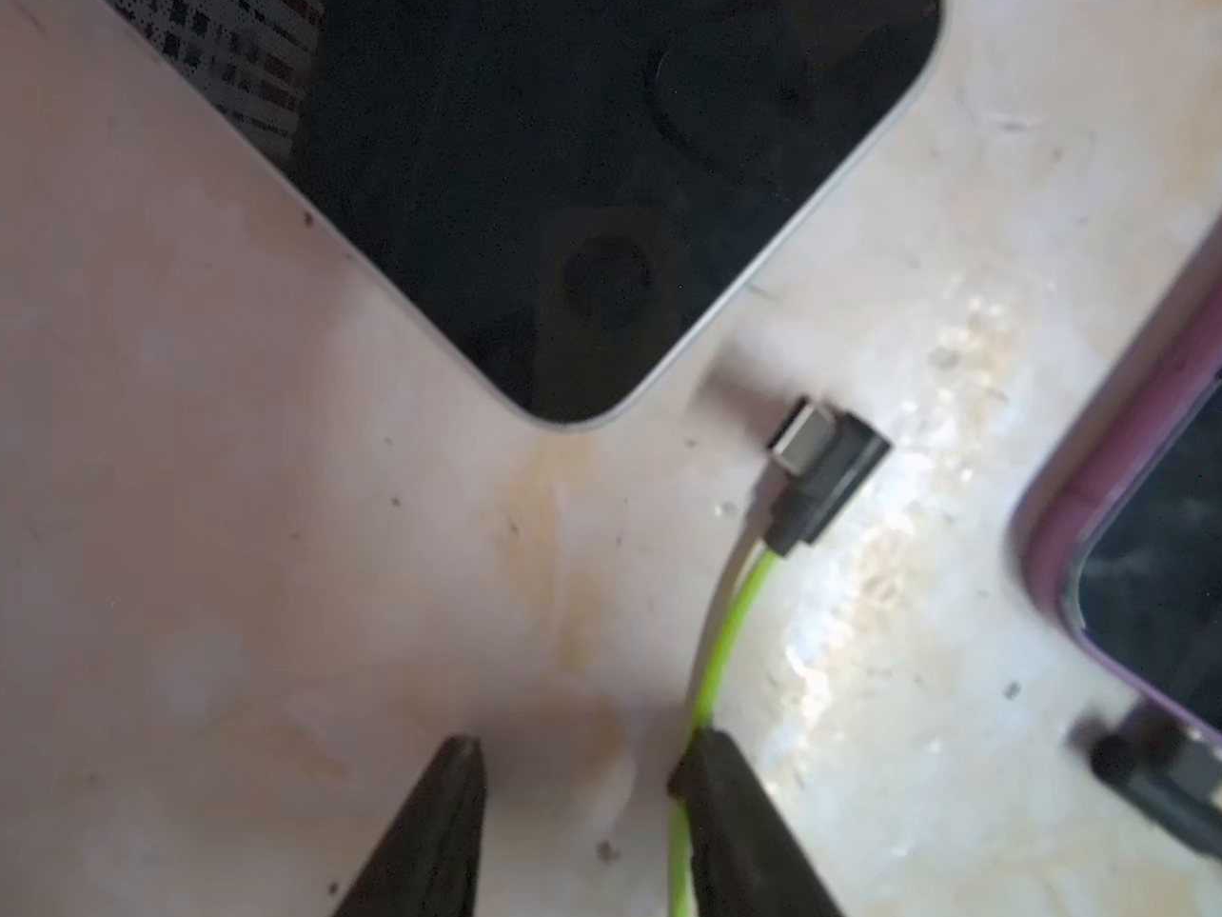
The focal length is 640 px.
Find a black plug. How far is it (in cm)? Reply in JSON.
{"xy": [827, 447], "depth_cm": 8.7}
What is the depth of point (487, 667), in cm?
9.6
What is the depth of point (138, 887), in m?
0.105
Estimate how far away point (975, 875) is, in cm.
9.7
